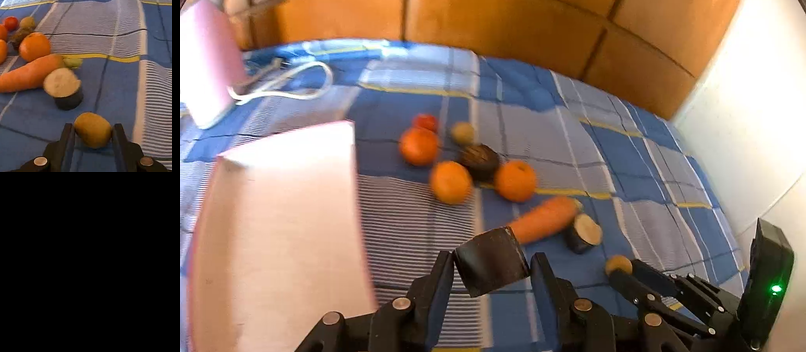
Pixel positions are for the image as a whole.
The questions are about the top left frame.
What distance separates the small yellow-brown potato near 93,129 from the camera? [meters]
about 0.12 meters

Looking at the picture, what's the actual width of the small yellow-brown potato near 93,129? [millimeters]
about 29 millimeters

